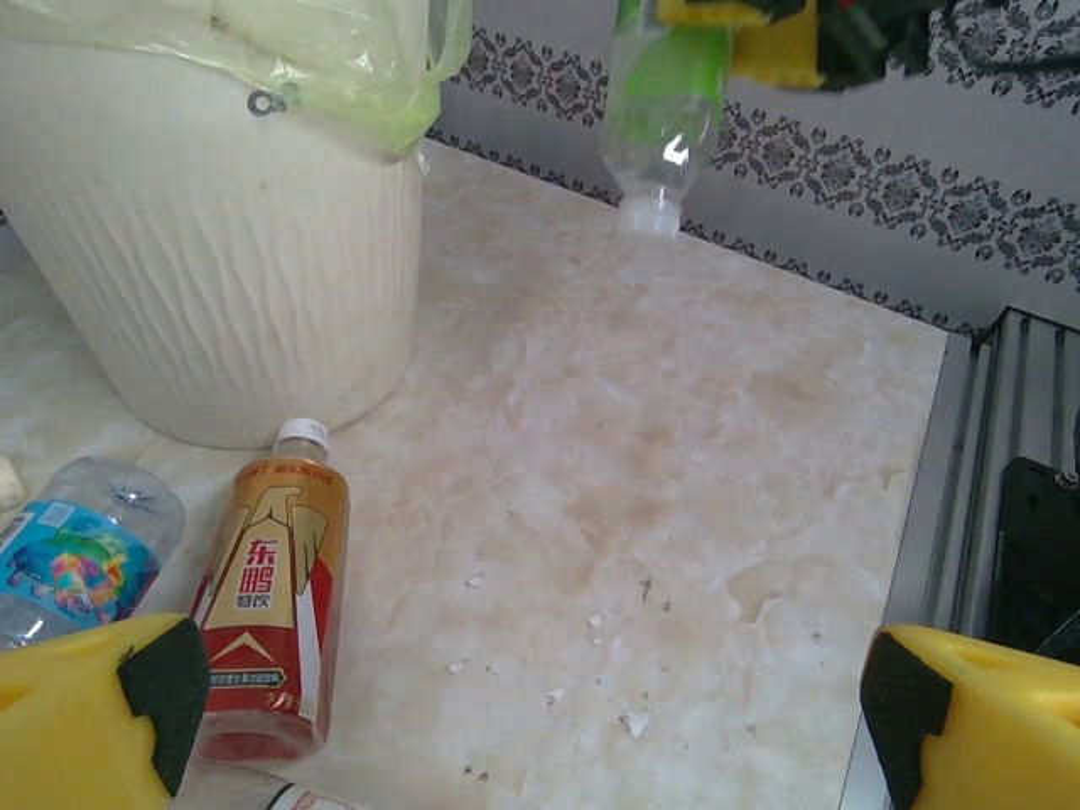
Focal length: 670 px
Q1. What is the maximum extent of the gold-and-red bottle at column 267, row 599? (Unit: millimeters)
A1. 176 mm

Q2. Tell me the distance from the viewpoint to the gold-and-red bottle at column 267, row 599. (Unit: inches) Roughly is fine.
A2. 12 in

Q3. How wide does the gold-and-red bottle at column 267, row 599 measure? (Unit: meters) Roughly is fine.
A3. 0.06 m

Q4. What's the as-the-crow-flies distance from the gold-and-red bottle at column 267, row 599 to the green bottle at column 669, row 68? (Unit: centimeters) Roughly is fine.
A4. 31 cm

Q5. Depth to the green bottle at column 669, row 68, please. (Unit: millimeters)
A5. 319 mm

